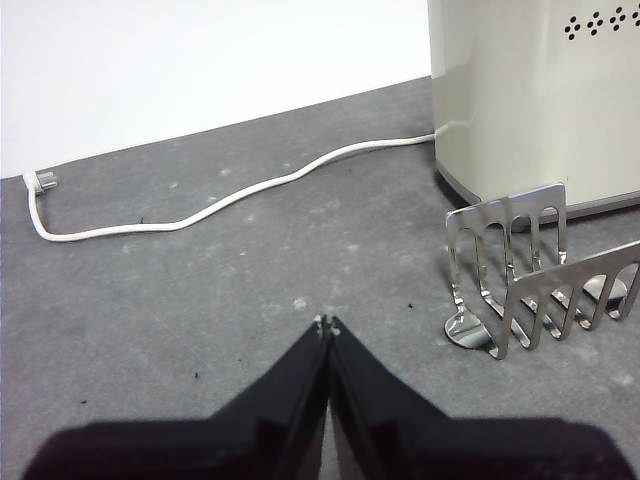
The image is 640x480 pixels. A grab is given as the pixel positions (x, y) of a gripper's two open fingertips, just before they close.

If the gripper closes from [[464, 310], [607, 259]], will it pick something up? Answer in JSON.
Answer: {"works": false, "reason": "misses"}

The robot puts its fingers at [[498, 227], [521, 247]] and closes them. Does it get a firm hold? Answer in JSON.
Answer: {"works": true}

